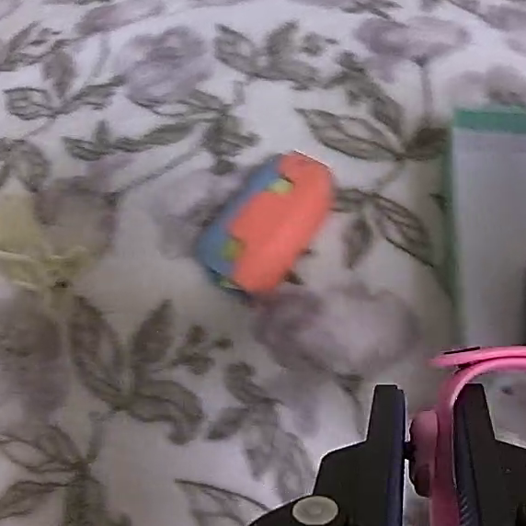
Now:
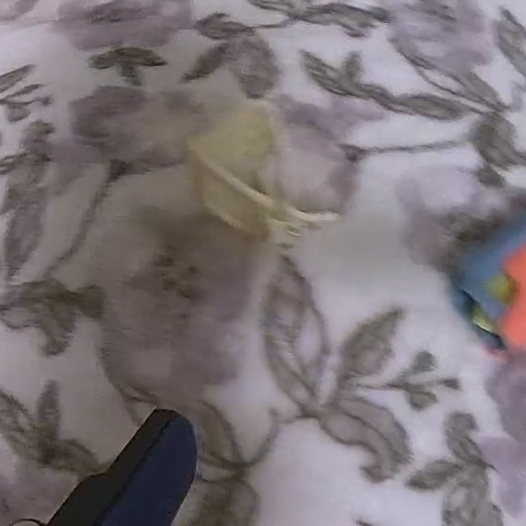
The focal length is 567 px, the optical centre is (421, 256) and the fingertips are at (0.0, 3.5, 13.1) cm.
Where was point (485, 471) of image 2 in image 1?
[272, 406]
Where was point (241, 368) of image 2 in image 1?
[66, 391]
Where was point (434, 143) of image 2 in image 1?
[172, 162]
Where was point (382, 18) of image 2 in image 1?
[119, 83]
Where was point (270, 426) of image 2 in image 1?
[93, 426]
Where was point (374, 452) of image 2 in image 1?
[174, 420]
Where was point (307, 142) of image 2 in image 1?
[78, 205]
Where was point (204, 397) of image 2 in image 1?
[48, 422]
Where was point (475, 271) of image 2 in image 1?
[208, 245]
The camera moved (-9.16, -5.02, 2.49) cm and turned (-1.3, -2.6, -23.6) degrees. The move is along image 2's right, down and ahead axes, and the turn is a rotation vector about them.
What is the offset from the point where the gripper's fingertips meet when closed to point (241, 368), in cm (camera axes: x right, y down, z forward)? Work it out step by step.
In image 1: (66, 391)
Lens distortion: too large to triangulate
Depth ≈ 18.9 cm
Right of the camera ≈ -6.3 cm
Down from the camera ≈ 3.9 cm
Offset = (right, down, depth) − fingertips = (-6.3, 3.9, 18.9) − (0.0, 3.5, 13.1) = (-6.3, 0.4, 5.8) cm
Is that point where the fingertips would close? no
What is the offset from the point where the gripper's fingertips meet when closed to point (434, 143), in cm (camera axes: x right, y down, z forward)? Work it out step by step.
In image 1: (172, 162)
Lens distortion: too large to triangulate
Depth ≈ 25.1 cm
Right of the camera = (x − centre x) × depth / focal length = (434 − 421) × 25.1 / 567 = 0.6 cm
Down from the camera = (y − centre y) × depth / focal length = (143 − 256) × 25.1 / 567 = -5.0 cm
Offset = (right, down, depth) − fingertips = (0.6, -5.0, 25.1) − (0.0, 3.5, 13.1) = (0.6, -8.5, 12.0) cm
Is that point where the fingertips would close? no
